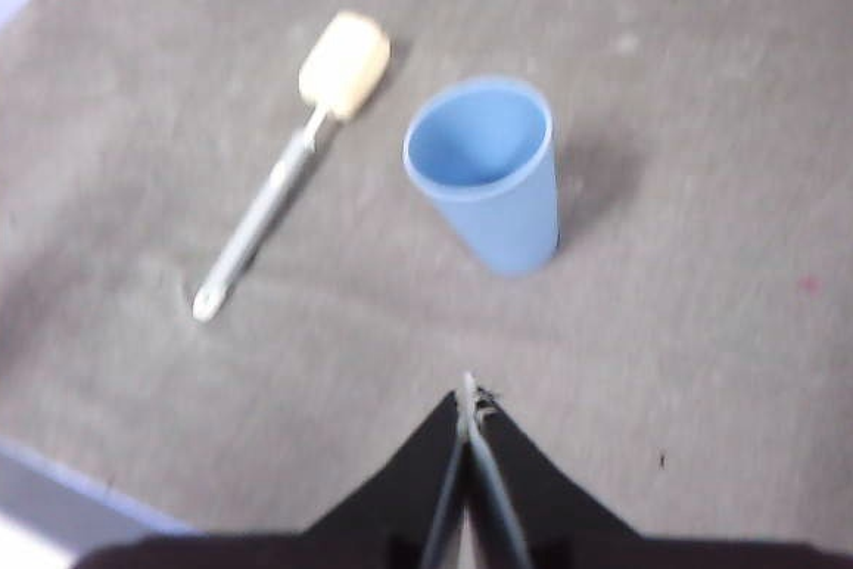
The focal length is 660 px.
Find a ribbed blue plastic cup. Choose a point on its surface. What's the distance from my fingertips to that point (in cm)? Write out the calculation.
Where the fingertips would meet: at (467, 407), depth: about 13.4 cm
Ribbed blue plastic cup: at (478, 145), depth: about 40.8 cm
Forward = object depth - fingertip depth = 40.8 - 13.4 = 27.4 cm
Right of the fingertips: about 0.6 cm
Down from the fingertips: about -10.9 cm
Total distance = sqrt(forward^2 + right^2 + down^2) = sqrt(27.4^2 + 0.6^2 + (-10.9)^2) = 29.5 cm
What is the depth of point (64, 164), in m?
0.623
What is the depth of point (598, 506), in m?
0.089
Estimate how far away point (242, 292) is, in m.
0.487
